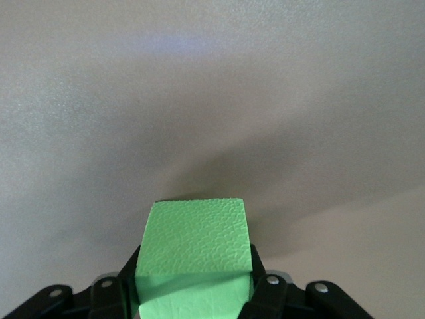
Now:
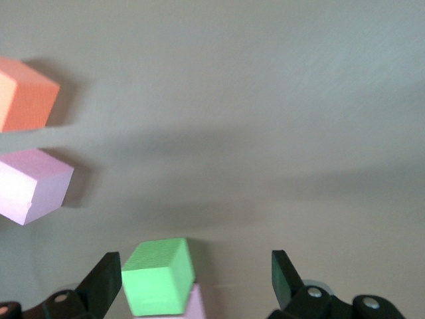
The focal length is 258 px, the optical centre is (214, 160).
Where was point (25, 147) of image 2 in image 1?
out of view
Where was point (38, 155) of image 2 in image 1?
out of view
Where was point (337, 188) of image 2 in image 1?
[216, 137]
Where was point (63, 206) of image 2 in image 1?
out of view
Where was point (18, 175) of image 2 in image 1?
out of view
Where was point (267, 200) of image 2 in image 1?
[116, 193]
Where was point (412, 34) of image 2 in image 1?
out of view
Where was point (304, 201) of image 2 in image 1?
[174, 176]
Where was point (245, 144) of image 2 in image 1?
[26, 112]
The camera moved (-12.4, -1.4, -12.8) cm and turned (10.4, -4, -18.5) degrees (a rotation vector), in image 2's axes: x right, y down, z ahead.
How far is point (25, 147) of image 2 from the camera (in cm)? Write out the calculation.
In image 1: out of view, so can't triangulate
Depth ≈ 33.4 cm
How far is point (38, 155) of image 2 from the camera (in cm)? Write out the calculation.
In image 1: out of view, so can't triangulate
Depth ≈ 31.6 cm
